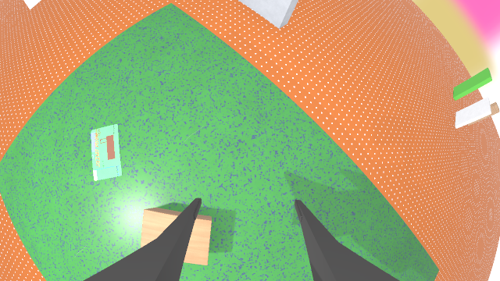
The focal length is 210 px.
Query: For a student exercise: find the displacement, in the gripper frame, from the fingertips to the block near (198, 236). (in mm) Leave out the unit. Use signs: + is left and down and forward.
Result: (+60, +94, +61)
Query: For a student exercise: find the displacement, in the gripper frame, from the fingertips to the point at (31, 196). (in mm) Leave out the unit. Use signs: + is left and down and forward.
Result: (+400, +83, +62)
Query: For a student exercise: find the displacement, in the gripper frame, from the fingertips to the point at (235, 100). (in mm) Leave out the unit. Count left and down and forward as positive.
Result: (+23, -43, +231)
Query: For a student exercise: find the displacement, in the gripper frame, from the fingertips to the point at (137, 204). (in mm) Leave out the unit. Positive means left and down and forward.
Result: (+167, +90, +112)
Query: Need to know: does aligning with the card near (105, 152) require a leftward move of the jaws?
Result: yes
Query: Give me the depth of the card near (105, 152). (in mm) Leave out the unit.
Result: 275
